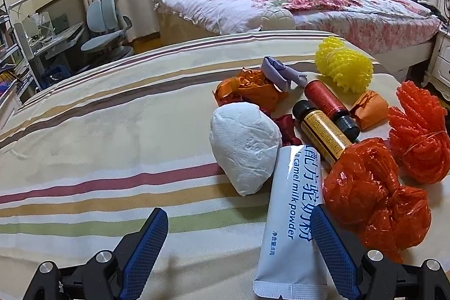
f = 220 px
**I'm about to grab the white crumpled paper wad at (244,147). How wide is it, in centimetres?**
approx. 4.3 centimetres

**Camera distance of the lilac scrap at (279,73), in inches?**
approx. 7.8 inches

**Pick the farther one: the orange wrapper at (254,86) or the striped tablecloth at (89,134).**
the striped tablecloth

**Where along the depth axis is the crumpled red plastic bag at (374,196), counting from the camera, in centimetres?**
approx. 10.0 centimetres

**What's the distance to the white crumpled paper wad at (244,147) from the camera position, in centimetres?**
approx. 13.0 centimetres

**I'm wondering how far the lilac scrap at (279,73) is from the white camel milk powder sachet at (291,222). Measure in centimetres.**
approx. 14.0 centimetres

